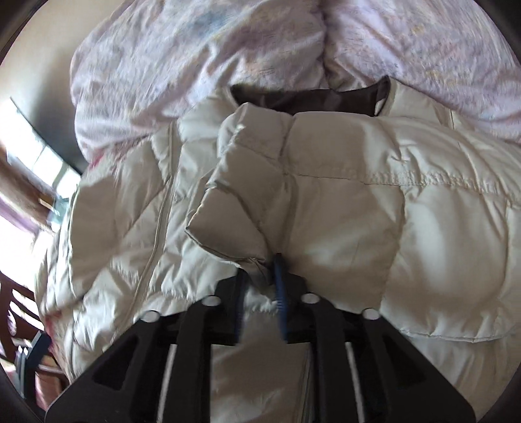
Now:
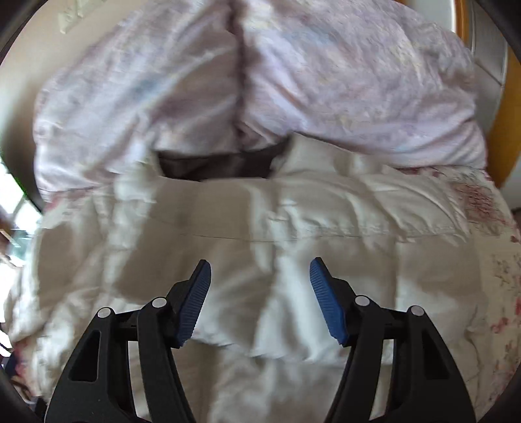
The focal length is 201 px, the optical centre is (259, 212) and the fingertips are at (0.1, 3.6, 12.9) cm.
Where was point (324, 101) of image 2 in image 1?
[417, 51]
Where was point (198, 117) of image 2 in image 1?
[282, 50]
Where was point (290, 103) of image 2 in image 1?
[385, 47]
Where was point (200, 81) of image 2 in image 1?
[281, 12]
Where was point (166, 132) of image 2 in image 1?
[243, 64]
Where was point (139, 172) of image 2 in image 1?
[210, 108]
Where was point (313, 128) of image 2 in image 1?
[408, 76]
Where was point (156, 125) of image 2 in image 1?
[230, 57]
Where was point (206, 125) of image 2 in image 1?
[292, 58]
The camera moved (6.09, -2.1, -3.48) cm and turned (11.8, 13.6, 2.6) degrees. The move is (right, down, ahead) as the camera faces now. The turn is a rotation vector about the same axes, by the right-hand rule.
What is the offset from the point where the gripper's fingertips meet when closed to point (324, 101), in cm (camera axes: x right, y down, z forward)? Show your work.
Match in image 1: (417, 51)
Lens distortion: too large to triangulate
Depth by eye ≈ 24.3 cm
Right of the camera ≈ 9.1 cm
Down from the camera ≈ -15.7 cm
From the fingertips = (right, down, depth) - fingertips = (9.1, -15.7, 24.3) - (0.1, 3.6, 12.9) = (9.0, -19.3, 11.4) cm
Between the fingers? no
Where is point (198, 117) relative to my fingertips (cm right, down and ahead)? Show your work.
Match in image 1: (282, 50)
Lens distortion: too large to triangulate
Depth by eye ≈ 25.8 cm
Right of the camera ≈ -8.8 cm
Down from the camera ≈ -13.7 cm
From the fingertips = (right, down, depth) - fingertips = (-8.8, -13.7, 25.8) - (0.1, 3.6, 12.9) = (-8.9, -17.3, 12.9) cm
Between the fingers? no
